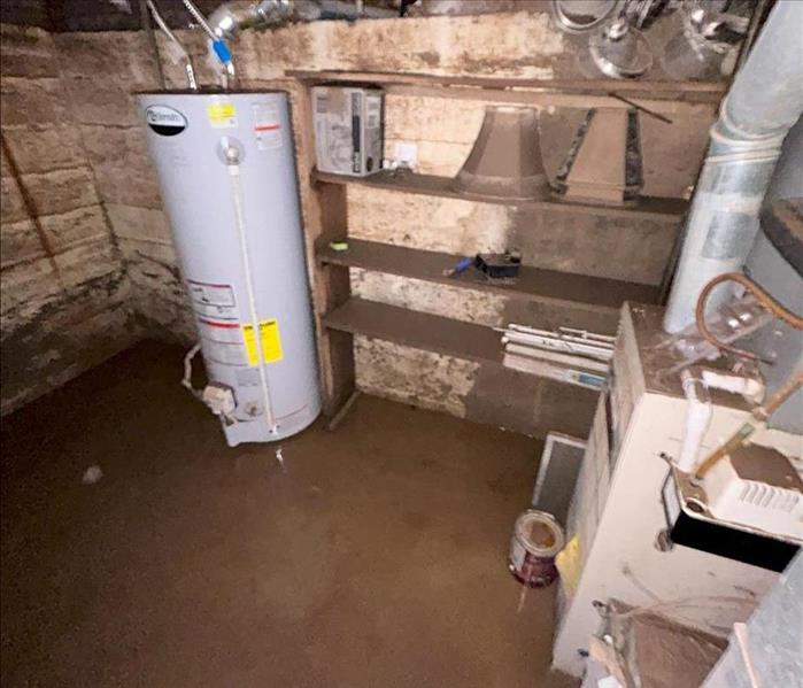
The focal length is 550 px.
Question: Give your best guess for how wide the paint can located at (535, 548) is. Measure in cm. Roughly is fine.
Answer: 17 centimeters

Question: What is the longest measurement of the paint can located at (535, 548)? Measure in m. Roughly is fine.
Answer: 0.26 meters

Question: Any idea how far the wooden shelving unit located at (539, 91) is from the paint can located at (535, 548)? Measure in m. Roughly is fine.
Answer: 1.53 meters

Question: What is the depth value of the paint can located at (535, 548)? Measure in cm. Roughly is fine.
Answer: 181 centimeters

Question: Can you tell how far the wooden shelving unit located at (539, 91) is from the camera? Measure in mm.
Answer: 1855 millimeters

